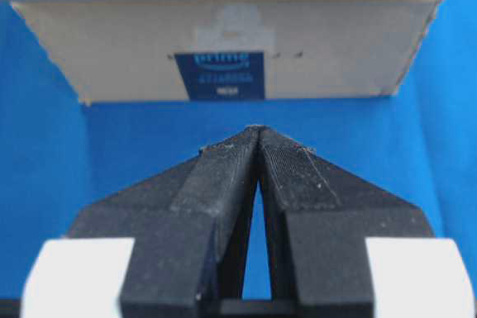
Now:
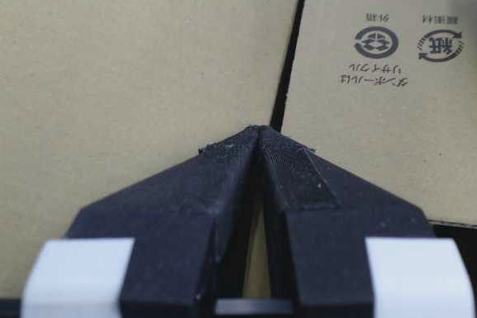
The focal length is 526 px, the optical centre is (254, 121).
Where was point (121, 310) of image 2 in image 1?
on the gripper
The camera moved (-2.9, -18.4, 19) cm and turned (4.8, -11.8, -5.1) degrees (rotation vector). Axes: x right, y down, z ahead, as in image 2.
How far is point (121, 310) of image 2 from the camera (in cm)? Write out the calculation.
Match in image 1: it moves with the camera, so can't triangulate
Depth ≈ 6.1 cm
